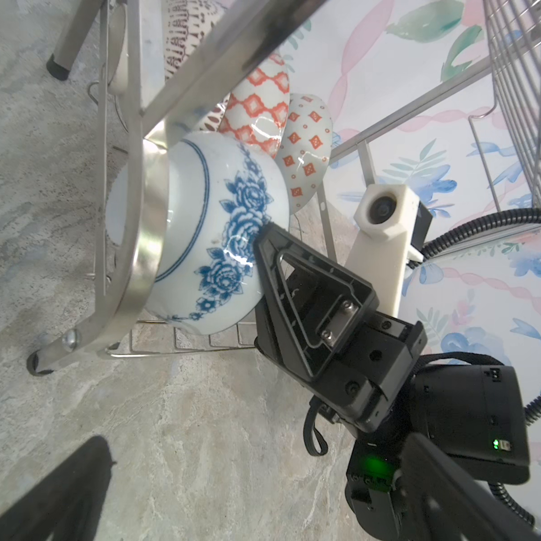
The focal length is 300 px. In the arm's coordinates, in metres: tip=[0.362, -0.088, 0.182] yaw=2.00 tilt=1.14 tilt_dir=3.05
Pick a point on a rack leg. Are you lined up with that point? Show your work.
Rack leg: pixel (73, 36)
Going straight down, the gripper lands at: (60, 442)
Offset right in the picture ≈ -0.070 m, after correcting for the viewing angle (in raw pixels, the point is right of the landing spot)
Offset up in the picture ≈ 0.262 m
Picture right, in the arm's axes = (cos(yaw), sin(yaw)) = (cos(2.00), sin(2.00)) = (-0.416, 0.909)
Picture up, in the arm's axes = (-sin(yaw), cos(yaw)) = (-0.909, -0.416)
Move = offset right × picture right + offset up × picture up = -0.070 × (-0.416, 0.909) + 0.262 × (-0.909, -0.416) = (-0.209, -0.173) m
Target = tip + move = (0.362, -0.088) + (-0.209, -0.173) = (0.153, -0.261) m
Distance to move = √((-0.209)² + (-0.173)²) = 0.271 m
Lined up (within 0.02 m)? 0.271 ≥ 0.02, so no
